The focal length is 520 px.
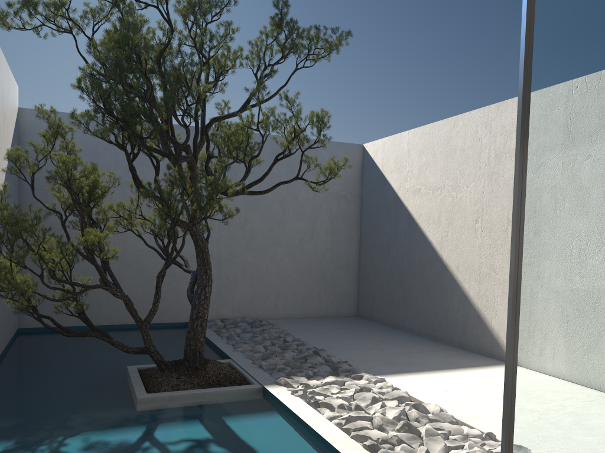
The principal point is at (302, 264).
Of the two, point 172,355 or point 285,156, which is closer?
point 285,156

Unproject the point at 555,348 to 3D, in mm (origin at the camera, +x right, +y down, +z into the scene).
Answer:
(1026, 344, 2123)

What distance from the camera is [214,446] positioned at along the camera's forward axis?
3194 millimetres

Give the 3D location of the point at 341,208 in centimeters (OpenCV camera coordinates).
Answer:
(61, -88, 824)

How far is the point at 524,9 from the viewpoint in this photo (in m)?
1.96

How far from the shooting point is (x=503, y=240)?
5.54 meters

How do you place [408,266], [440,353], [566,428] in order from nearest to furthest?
[566,428]
[440,353]
[408,266]

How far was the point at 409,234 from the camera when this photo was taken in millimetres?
7127

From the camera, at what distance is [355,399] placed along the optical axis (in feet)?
13.3

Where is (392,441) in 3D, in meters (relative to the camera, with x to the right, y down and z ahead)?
(0.55, 1.09, 3.20)

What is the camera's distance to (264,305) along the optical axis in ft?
25.7

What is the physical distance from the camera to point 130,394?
4.19m

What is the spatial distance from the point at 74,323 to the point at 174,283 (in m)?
1.38

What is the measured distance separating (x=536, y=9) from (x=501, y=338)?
13.6ft

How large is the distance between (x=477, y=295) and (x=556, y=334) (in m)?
3.89

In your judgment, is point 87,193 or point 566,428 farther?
point 87,193

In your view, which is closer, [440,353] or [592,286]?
[592,286]

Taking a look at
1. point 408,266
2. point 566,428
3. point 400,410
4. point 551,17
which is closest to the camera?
point 551,17

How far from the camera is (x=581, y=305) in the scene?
217 cm

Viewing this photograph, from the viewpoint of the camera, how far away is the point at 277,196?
7.82m

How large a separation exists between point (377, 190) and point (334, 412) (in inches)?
186

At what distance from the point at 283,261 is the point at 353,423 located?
465cm

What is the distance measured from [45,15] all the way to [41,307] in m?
4.21
